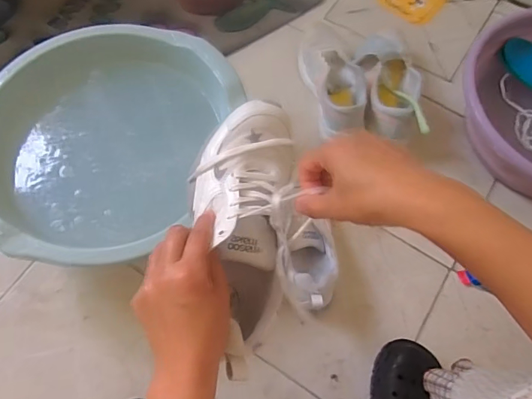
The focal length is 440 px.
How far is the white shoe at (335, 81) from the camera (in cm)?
83.1
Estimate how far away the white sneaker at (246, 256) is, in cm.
41.9
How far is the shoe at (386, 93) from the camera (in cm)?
82.1
